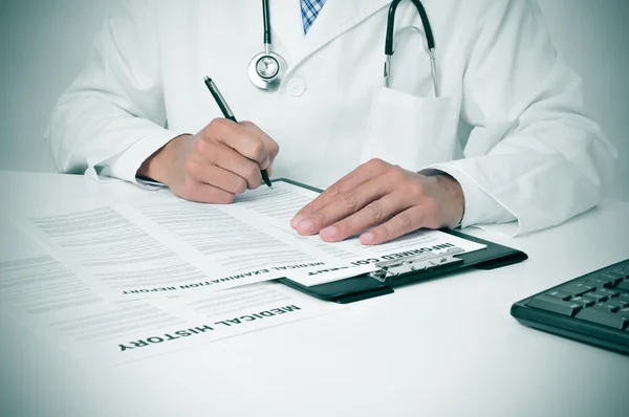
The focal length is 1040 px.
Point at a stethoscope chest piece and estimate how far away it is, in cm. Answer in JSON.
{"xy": [267, 70], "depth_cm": 131.5}
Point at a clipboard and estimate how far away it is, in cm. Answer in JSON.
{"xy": [408, 268], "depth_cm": 87.9}
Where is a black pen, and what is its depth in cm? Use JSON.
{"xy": [230, 115], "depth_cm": 118.1}
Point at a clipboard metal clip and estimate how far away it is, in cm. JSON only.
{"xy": [414, 265], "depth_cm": 88.6}
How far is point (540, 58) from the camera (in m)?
1.338
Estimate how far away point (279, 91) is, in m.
1.329
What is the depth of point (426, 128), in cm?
133.7
